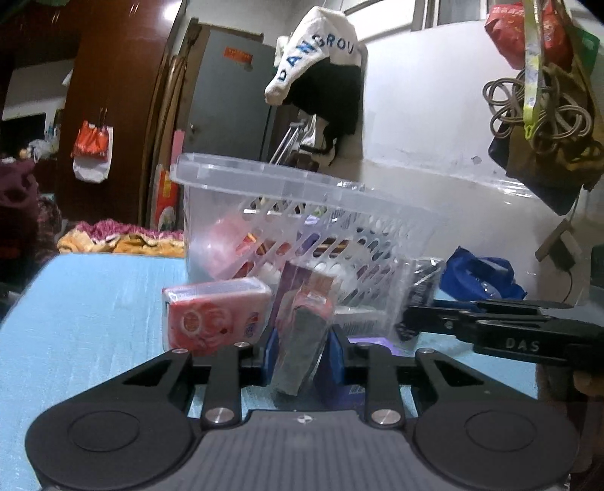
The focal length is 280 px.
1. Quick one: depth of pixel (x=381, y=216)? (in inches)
9.2 inches
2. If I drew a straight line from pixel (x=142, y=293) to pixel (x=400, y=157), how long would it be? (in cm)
106.5 centimeters
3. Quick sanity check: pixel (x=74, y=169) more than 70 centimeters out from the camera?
yes
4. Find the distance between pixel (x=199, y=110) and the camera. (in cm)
210.7 centimeters
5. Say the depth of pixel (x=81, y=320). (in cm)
17.5 centimeters
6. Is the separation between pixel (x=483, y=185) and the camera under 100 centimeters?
yes
